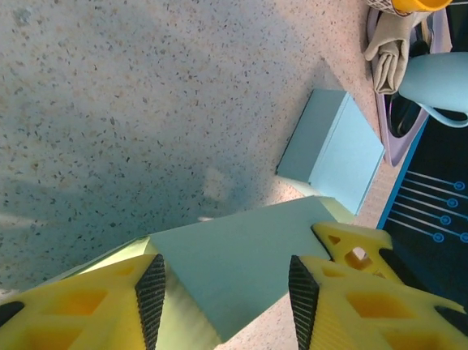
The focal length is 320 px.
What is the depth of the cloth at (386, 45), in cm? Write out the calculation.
Actual size ~ 4.2 cm
Opposite edges: (372, 39), (408, 54)
Size in the image = sqrt((408 - 372)**2 + (54 - 39)**2) = 39 px
Depth = focal length * actual size / size in the image = 320 * 4.2 / 39 = 34.5 cm
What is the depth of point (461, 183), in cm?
61.4
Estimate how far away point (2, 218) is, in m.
0.175
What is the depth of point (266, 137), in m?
0.314
